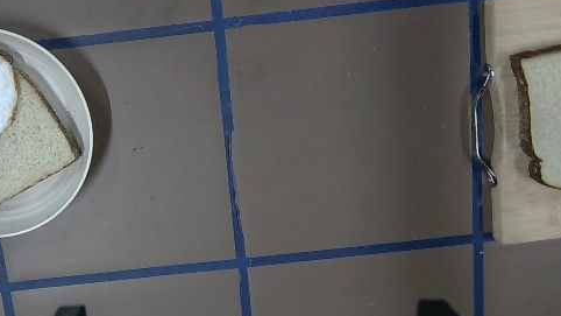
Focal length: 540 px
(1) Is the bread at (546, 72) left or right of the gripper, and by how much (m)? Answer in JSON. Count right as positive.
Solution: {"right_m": 0.289}
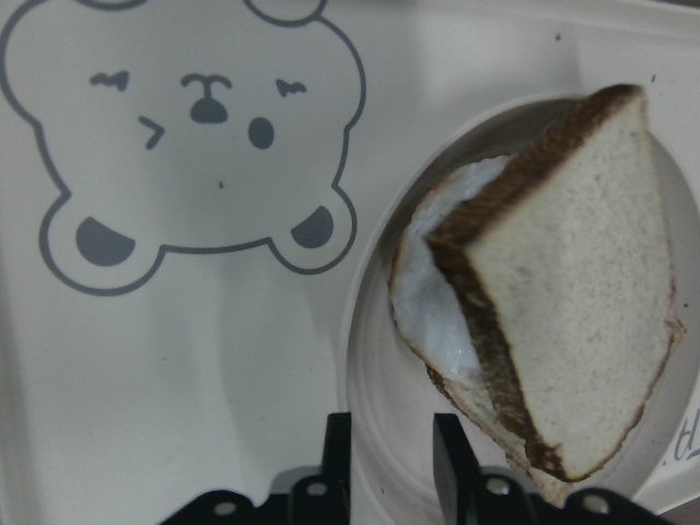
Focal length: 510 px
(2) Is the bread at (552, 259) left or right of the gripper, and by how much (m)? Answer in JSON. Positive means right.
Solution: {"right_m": 0.048}
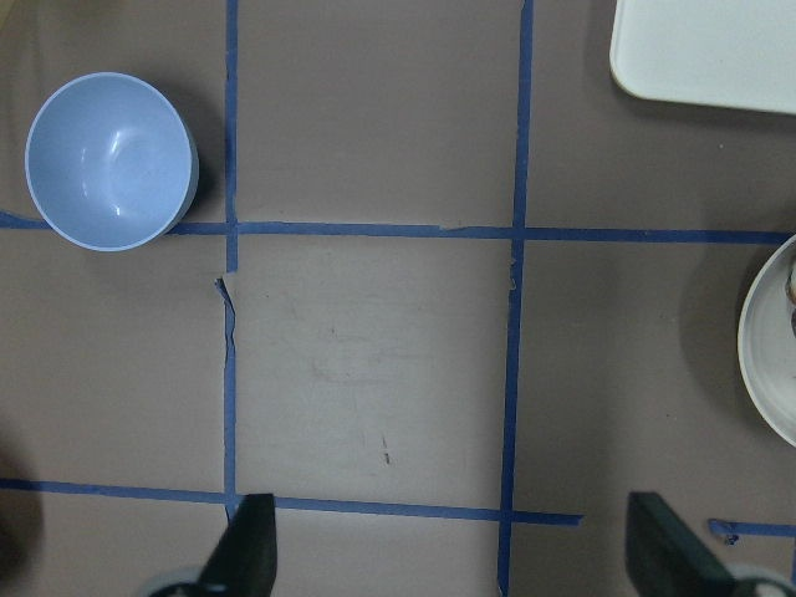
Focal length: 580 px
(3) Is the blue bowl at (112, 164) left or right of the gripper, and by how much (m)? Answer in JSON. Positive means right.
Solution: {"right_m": -0.256}
